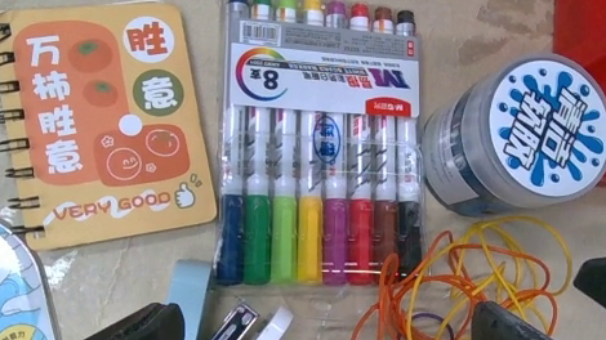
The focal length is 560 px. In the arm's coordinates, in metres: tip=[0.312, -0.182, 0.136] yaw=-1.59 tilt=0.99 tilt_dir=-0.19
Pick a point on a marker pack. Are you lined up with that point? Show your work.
Marker pack: pixel (320, 99)
Going straight down, the gripper lands at: (276, 308)
Offset right in the image ≈ 0.019 m
Offset up in the image ≈ 0.098 m
Image right, in the arm's axes = (cos(yaw), sin(yaw)) = (cos(-1.59), sin(-1.59)) = (-0.019, -1.000)
Image up, in the arm's axes = (-sin(yaw), cos(yaw)) = (1.000, -0.019)
Move = offset right · image right + offset up · image up = 0.019 · (-0.019, -1.000) + 0.098 · (1.000, -0.019) = (0.098, -0.021) m
Target = tip + move = (0.312, -0.182) + (0.098, -0.021) = (0.410, -0.203) m
Length of the move = √(0.098² + (-0.021)²) = 0.100 m
Lined up (within 0.02 m)? 0.100 ≥ 0.02, so no
